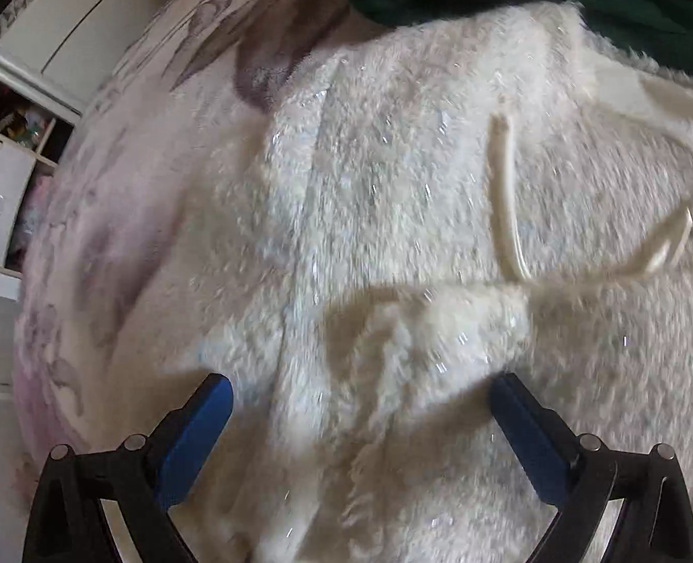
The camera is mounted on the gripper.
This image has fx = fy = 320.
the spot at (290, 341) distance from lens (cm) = 10.0
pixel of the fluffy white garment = (409, 222)
